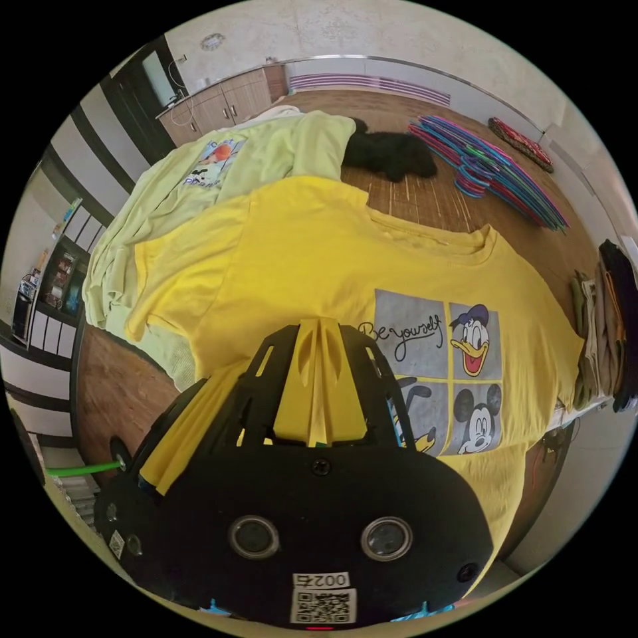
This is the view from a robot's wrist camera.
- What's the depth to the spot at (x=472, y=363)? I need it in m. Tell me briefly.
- Close to 0.196 m.
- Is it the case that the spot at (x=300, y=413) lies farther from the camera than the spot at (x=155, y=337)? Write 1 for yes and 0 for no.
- 0
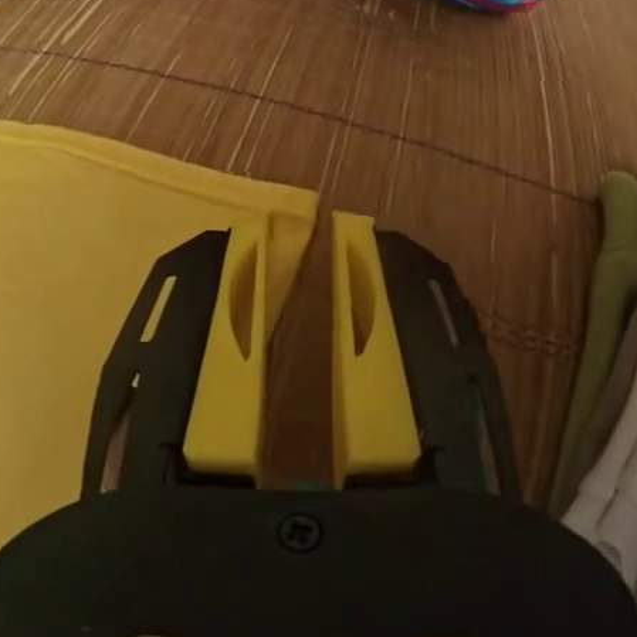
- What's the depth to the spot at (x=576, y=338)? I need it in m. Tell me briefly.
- Close to 0.225 m.
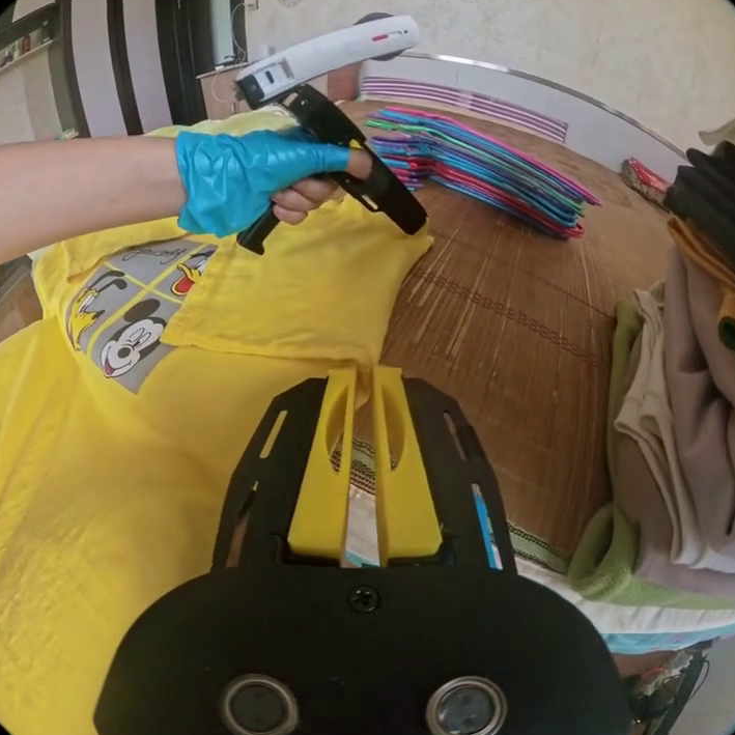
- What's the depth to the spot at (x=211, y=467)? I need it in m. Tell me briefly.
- Close to 0.183 m.
